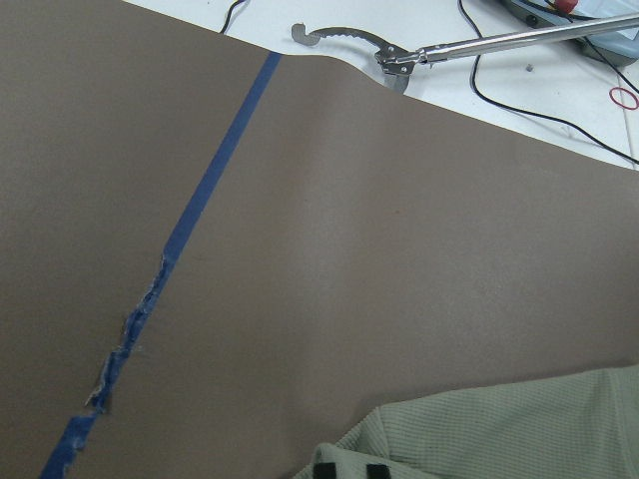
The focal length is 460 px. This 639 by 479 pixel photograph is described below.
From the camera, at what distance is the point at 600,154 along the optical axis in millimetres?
549

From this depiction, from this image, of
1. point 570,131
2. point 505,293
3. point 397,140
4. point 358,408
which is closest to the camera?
point 358,408

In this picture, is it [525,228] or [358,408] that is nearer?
[358,408]

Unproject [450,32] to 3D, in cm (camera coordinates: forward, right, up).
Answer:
(62.1, 17.5, 28.1)

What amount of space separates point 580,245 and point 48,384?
330 mm

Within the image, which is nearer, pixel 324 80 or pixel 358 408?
pixel 358 408

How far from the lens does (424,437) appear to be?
0.764 feet

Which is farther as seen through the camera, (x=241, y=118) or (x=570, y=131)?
(x=570, y=131)

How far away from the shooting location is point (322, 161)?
0.316 metres

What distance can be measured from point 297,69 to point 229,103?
0.066 m

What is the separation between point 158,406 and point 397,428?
4.57 inches

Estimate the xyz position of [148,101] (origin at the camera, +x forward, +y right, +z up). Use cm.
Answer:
(31.5, -11.6, 9.6)

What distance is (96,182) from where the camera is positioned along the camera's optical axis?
0.274 meters

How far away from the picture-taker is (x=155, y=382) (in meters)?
0.222

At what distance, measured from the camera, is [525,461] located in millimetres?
235

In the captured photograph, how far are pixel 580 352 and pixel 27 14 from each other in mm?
440

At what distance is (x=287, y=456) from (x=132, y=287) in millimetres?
116

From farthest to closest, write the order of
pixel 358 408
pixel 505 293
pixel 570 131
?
pixel 570 131 → pixel 505 293 → pixel 358 408

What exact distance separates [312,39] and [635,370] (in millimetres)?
454

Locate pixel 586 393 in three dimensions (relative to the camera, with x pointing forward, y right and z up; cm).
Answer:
(26.2, 15.1, -8.6)

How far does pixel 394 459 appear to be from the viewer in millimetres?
224

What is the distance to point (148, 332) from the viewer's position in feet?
0.768

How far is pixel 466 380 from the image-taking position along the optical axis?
0.253 meters
